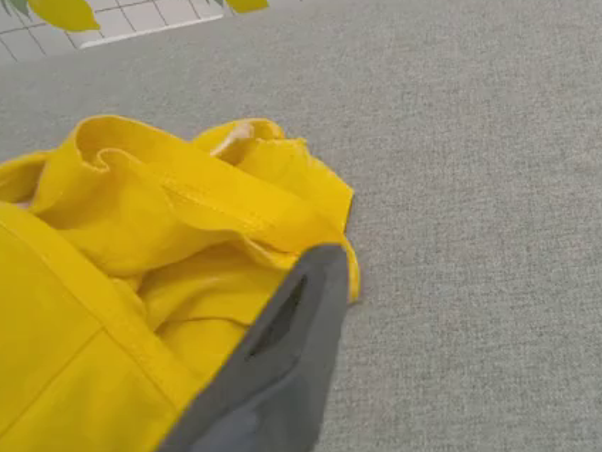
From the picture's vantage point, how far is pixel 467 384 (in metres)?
0.191

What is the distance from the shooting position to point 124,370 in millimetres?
199

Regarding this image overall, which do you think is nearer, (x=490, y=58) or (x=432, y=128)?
(x=432, y=128)

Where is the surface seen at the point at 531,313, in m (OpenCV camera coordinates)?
(0.067, 0.026, 0.197)

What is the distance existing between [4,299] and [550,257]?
0.147 meters

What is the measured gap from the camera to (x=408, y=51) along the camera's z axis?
328 millimetres

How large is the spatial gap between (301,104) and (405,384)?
6.38 inches

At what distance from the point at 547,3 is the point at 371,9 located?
0.103 meters

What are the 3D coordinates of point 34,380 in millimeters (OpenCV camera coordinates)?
(-61, 37, 185)

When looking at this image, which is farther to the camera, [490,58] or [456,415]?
[490,58]

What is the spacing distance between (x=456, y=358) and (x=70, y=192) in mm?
124

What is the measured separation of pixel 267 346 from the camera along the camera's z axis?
8.7 cm

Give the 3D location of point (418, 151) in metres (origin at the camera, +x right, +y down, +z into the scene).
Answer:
(0.045, -0.029, 0.268)

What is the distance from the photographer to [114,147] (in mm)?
236

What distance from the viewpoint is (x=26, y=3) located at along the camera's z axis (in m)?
1.034

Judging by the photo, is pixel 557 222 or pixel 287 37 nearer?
pixel 557 222

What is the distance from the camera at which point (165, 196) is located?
0.221m

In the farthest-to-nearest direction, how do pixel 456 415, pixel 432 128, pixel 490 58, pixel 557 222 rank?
pixel 490 58, pixel 432 128, pixel 557 222, pixel 456 415

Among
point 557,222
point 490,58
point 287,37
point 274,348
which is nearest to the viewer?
point 274,348

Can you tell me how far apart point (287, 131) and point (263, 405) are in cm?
23.9

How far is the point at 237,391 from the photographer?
0.260 feet

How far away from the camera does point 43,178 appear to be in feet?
0.762

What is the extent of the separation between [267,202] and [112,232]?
45 millimetres
